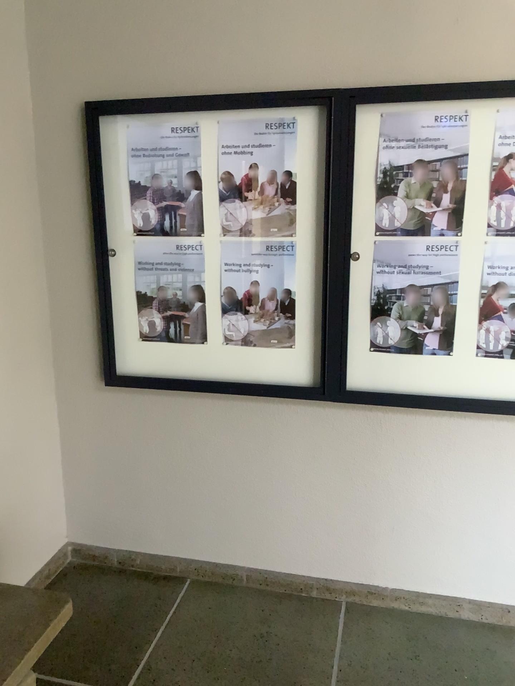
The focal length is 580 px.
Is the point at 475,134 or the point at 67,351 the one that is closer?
the point at 475,134

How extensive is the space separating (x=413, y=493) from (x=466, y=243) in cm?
98

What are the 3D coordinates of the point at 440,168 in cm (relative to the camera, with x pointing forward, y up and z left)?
(198, 57, -63)

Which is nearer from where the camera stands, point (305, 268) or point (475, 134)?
point (475, 134)

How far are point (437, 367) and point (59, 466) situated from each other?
1695 mm

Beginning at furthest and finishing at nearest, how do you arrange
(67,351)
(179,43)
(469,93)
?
(67,351) → (179,43) → (469,93)

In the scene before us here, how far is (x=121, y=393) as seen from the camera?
97.1 inches

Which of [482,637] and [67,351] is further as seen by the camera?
[67,351]

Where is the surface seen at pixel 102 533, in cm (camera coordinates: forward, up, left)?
(265, -91, 71)

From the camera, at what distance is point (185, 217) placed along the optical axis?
2.23 m

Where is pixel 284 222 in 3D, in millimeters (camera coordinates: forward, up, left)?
(2146, 422, -104)

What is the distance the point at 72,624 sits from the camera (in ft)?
7.31

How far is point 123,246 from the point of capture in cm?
230

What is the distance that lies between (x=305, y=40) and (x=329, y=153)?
392 mm

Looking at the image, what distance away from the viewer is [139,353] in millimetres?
2398

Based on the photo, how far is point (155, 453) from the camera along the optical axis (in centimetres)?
250

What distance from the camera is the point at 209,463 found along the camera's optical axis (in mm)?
2449

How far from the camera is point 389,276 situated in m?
2.10

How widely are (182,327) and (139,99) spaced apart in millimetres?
884

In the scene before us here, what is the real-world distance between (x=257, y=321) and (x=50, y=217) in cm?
96

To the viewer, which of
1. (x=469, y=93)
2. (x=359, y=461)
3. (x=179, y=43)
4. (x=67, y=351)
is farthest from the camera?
(x=67, y=351)

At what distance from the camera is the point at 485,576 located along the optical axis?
89.2 inches

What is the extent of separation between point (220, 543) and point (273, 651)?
1.72ft
